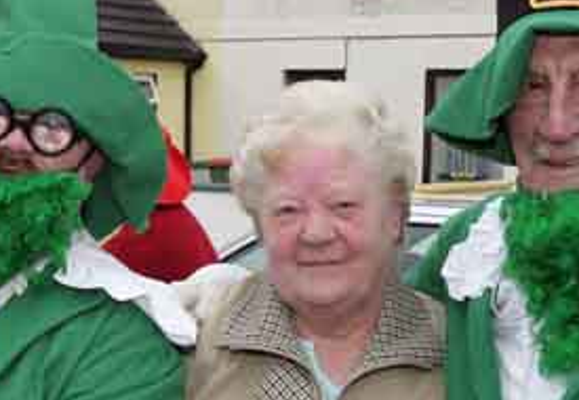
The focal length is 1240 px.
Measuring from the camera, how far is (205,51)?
55.0 feet

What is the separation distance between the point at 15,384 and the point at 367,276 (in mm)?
659

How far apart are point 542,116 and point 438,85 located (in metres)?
13.3

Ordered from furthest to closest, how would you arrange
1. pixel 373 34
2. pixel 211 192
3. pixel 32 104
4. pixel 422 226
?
1. pixel 373 34
2. pixel 211 192
3. pixel 422 226
4. pixel 32 104

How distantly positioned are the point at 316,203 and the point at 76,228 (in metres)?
0.43

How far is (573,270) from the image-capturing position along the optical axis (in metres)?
1.99

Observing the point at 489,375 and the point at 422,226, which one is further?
the point at 422,226

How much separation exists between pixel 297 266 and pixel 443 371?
336mm

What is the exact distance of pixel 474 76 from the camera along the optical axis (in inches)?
85.1

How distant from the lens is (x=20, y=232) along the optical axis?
81.5 inches

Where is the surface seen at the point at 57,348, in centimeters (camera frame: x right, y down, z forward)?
(-39, 25, 207)

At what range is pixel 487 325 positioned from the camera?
2.13 meters

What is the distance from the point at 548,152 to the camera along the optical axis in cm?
209

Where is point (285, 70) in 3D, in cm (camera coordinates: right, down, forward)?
(-6, -168, 1624)

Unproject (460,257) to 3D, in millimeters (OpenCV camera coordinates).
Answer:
(310, 106, 2253)

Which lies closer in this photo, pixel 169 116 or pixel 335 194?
pixel 335 194

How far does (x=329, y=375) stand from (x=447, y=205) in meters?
1.83

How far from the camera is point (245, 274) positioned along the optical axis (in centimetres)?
255

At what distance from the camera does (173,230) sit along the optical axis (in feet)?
13.0

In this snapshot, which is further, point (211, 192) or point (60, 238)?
point (211, 192)

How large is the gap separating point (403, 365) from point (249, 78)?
14.4 m

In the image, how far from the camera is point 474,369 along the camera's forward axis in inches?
82.5

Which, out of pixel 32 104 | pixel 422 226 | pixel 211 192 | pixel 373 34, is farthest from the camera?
pixel 373 34
